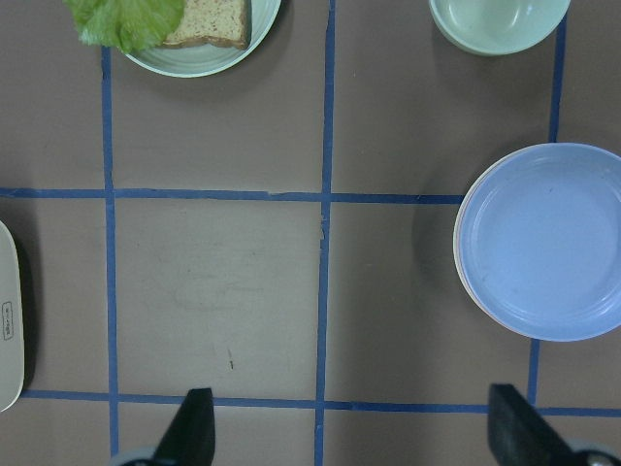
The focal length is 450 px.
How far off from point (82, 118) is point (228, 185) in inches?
6.86

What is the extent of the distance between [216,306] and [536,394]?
38.2 cm

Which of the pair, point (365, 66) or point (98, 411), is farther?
point (98, 411)

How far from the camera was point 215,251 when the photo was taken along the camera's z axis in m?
0.512

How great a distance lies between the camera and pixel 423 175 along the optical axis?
49.4 cm

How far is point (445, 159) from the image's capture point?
0.491 meters

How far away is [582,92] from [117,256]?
0.538 metres

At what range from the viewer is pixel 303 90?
0.484 meters

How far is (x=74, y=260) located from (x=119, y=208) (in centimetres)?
8.3

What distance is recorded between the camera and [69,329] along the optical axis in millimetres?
530

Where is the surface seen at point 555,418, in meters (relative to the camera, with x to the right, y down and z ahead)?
(0.275, 0.217, 0.525)

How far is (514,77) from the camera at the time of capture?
47.7cm

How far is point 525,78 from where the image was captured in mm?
476

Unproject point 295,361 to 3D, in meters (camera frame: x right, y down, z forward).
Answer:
(-0.027, 0.151, 0.527)

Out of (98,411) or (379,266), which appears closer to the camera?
(379,266)

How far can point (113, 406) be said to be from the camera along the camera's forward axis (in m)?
0.541

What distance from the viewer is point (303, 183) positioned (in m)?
0.498

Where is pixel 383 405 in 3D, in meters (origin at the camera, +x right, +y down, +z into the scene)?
(0.076, 0.203, 0.530)

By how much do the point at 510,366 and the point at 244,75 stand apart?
1.446ft

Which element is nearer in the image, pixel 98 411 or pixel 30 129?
pixel 30 129

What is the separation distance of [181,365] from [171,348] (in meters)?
0.024
